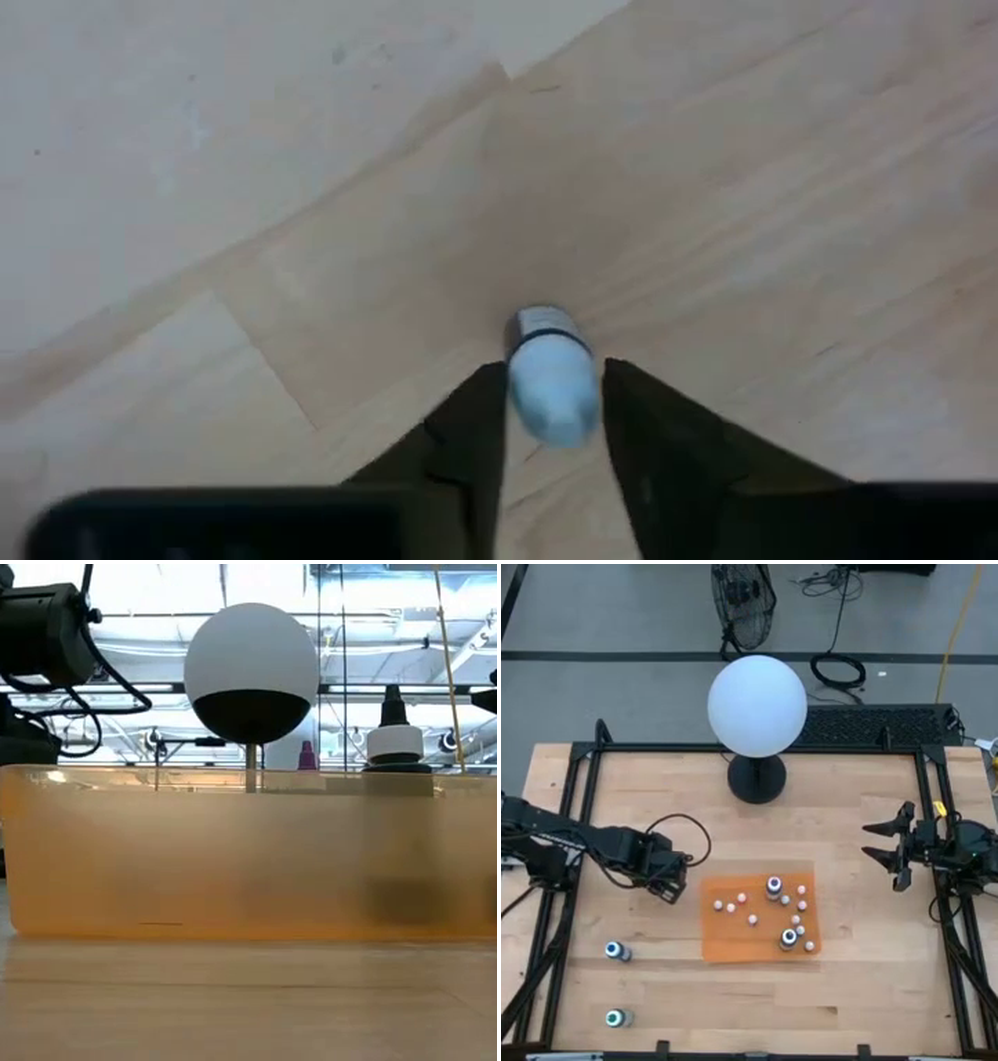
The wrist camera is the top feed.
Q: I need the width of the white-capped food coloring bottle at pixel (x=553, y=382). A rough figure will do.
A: 16 mm
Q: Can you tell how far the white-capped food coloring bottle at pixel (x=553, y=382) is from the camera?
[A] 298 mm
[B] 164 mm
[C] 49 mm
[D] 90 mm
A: [D] 90 mm
